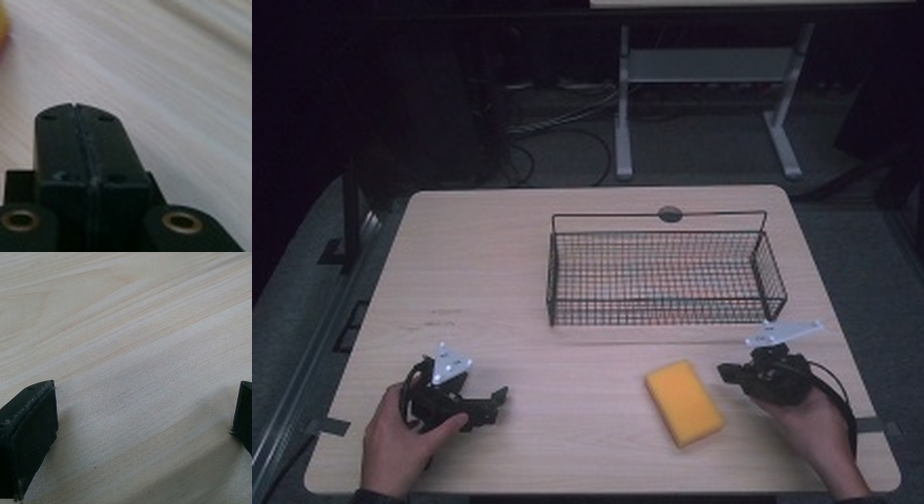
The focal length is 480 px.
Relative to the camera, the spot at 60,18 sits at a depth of 6.0 in.
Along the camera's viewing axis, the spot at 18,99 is 5.5 in out.
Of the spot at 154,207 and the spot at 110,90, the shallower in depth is the spot at 154,207.
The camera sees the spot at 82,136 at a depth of 3.6 in.
